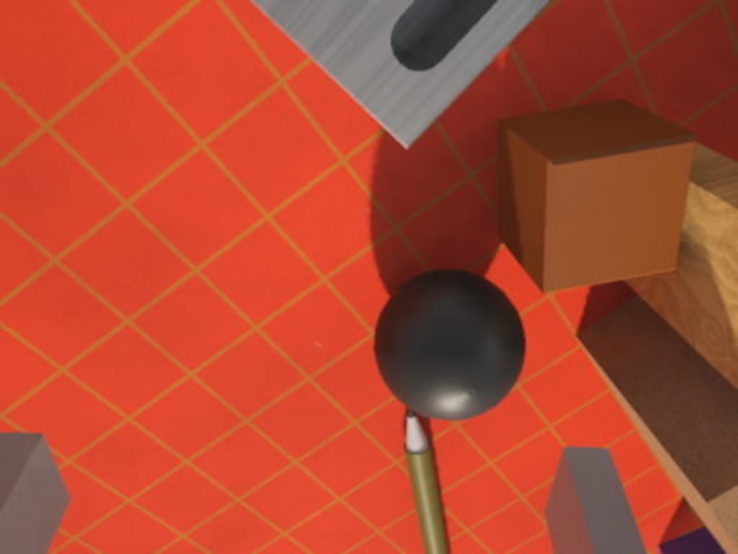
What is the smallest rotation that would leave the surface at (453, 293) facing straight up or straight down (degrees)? 75°
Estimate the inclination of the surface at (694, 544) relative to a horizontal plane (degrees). 90°
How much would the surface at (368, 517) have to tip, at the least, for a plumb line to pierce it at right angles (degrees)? 0°
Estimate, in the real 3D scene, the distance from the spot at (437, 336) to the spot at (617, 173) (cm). 6 centimeters
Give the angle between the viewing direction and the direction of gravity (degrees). 31°
